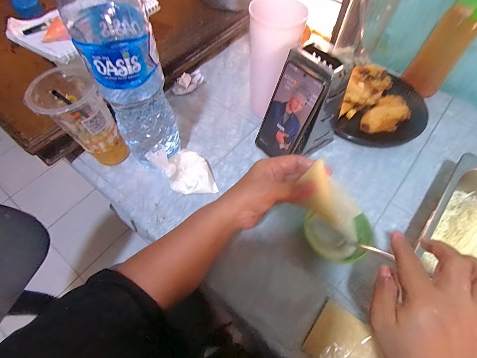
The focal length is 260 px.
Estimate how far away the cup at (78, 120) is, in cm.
41.7
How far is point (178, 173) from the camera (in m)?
0.381
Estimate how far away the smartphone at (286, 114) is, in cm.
42.0
